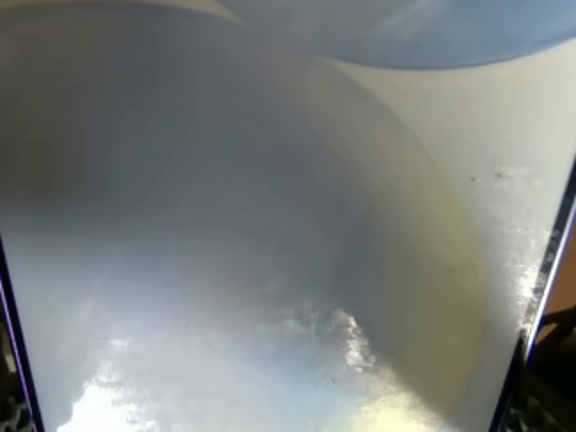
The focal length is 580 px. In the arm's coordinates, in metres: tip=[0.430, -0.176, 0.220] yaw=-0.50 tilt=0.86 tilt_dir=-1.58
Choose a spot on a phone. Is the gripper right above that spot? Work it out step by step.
Phone: pixel (285, 68)
Where the gripper would land: (243, 406)
Gap right in the picture ≈ 0.019 m
Gap up in the picture ≈ 0.048 m
Picture right, in the arm's axes = (cos(yaw), sin(yaw)) = (cos(-0.50), sin(-0.50)) = (0.878, -0.479)
Picture up, in the arm's axes = (-sin(yaw), cos(yaw)) = (0.479, 0.878)
Move = gap right × picture right + gap up × picture up = 0.019 × (0.878, -0.479) + 0.048 × (0.479, 0.878) = (0.040, 0.033) m
Target = tip + move = (0.430, -0.176) + (0.040, 0.033) = (0.470, -0.143) m
Distance to move = √(0.040² + 0.033²) = 0.052 m
Lined up (within 0.02 m)? 0.052 ≥ 0.02, so no
